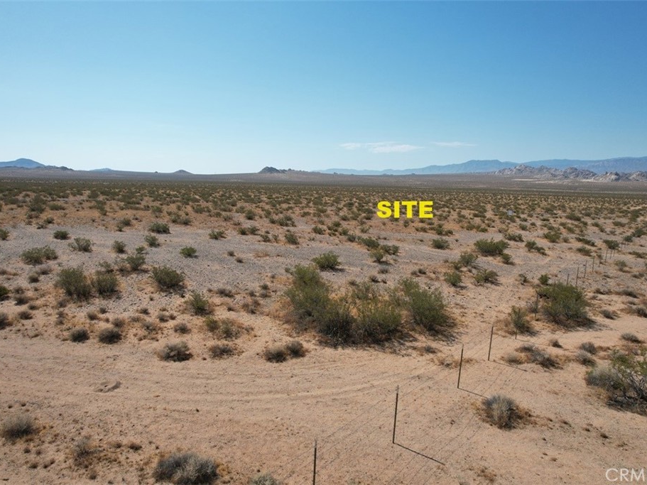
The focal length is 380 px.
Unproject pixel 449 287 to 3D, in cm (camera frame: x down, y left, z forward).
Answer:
(183, -507, 1540)

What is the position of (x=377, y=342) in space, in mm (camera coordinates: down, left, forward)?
(2632, -1415, 10061)

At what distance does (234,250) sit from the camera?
21.0 m

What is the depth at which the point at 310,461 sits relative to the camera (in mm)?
5846

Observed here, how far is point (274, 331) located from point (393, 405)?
13.8 feet

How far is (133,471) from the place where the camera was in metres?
5.50

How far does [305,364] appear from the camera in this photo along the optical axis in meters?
8.76

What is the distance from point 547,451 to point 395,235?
22.4m

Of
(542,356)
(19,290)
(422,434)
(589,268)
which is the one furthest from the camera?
(589,268)

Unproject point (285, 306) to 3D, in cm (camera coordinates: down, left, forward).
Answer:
(205, 123, 1224)

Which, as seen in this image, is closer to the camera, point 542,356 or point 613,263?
point 542,356

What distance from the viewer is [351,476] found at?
554 centimetres

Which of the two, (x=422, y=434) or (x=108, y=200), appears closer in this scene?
(x=422, y=434)

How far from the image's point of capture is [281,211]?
39980mm

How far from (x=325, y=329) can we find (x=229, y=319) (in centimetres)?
276

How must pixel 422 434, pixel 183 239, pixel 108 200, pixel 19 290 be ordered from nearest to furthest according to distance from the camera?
1. pixel 422 434
2. pixel 19 290
3. pixel 183 239
4. pixel 108 200

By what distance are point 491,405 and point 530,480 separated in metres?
1.65

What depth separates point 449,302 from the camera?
1361 cm

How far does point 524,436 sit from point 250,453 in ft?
14.9

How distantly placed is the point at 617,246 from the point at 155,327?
2636cm

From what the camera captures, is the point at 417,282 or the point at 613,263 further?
the point at 613,263

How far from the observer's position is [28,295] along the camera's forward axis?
40.3 ft

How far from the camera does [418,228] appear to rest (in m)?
31.1
